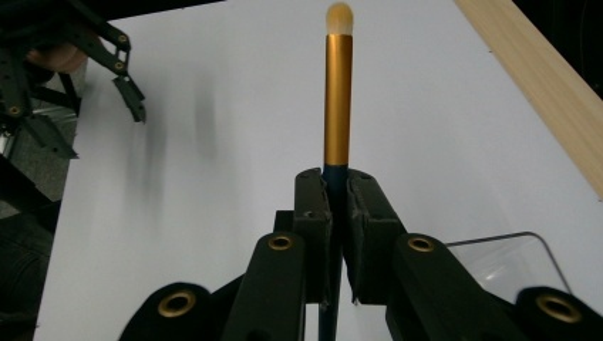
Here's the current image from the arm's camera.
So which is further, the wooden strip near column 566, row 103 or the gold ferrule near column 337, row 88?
The wooden strip
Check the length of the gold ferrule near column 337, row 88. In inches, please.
1.4 inches
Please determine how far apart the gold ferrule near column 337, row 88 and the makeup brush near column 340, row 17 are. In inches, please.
0.8 inches
